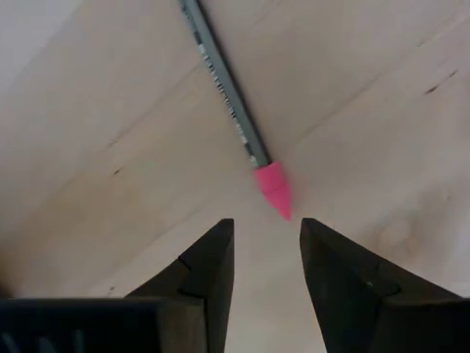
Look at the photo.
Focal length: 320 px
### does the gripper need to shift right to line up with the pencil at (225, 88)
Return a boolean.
False

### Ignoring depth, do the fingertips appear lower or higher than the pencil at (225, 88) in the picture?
Lower

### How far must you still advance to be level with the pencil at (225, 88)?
3.7 cm

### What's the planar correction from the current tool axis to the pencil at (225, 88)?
1.4 cm left / 4.6 cm up

